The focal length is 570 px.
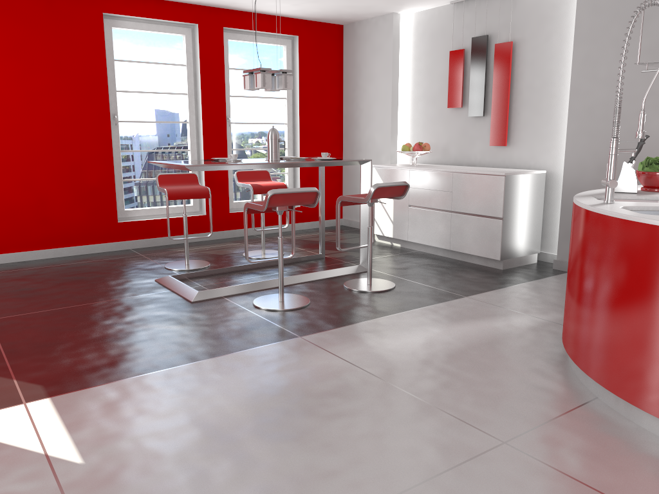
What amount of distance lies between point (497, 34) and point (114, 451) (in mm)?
5205

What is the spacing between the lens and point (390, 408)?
2561 millimetres

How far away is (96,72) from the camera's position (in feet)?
18.7

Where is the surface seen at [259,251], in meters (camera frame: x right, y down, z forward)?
(-0.74, 0.04, 6.00)

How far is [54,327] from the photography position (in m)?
3.64

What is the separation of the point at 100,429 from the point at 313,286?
244 centimetres

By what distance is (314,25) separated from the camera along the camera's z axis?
279 inches

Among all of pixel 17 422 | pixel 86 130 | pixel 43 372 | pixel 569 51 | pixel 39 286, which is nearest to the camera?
pixel 17 422

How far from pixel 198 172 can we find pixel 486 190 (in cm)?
330

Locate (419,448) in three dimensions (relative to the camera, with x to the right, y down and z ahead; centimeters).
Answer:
(35, 79, 224)

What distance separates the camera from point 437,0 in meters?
6.03

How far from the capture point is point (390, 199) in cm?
627

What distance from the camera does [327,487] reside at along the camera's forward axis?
199cm

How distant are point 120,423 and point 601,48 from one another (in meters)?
4.52

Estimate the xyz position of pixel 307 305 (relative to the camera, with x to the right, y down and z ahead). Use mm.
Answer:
(-155, 424, 4112)

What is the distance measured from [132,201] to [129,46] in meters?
1.62

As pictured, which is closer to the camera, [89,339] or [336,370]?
[336,370]

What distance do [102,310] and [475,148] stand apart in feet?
13.3

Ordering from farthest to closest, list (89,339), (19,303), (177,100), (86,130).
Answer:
(177,100), (86,130), (19,303), (89,339)

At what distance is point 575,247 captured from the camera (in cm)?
286

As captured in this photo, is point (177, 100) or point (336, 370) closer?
point (336, 370)

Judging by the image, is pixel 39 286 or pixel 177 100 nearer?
pixel 39 286

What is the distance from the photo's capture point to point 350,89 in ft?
24.2
